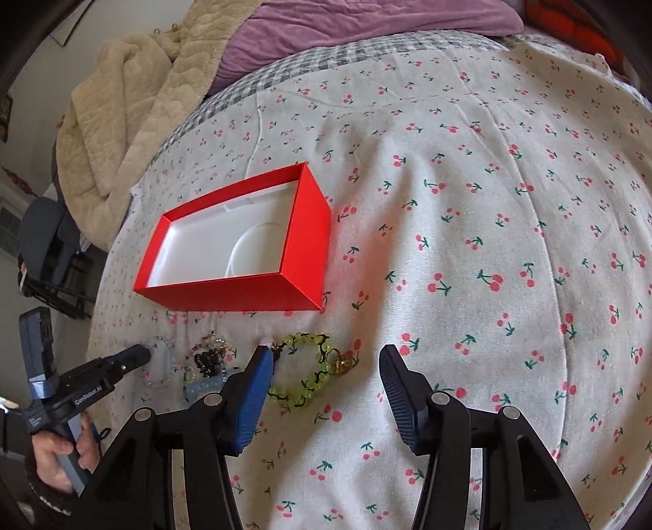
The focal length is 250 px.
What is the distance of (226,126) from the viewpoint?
0.317 metres

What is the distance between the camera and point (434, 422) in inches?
2.71

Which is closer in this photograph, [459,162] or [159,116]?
[459,162]

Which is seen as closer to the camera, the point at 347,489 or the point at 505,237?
the point at 347,489

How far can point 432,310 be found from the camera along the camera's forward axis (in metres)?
0.145

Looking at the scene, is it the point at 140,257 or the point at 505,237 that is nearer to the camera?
the point at 505,237

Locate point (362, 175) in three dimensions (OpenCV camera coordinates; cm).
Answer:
(3.0, -9.5, 19.8)

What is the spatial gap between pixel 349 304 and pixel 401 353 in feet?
0.155

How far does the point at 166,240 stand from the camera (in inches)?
8.81

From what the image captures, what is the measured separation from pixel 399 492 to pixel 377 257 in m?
0.152

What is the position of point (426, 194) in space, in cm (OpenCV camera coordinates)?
(7.5, -7.0, 16.9)

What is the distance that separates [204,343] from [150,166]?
48.2 cm

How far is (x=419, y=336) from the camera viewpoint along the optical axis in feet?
0.467

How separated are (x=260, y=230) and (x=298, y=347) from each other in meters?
0.090

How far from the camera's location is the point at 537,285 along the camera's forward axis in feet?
0.392

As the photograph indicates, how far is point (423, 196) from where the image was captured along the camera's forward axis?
16.7 centimetres

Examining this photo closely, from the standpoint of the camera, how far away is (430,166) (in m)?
0.179
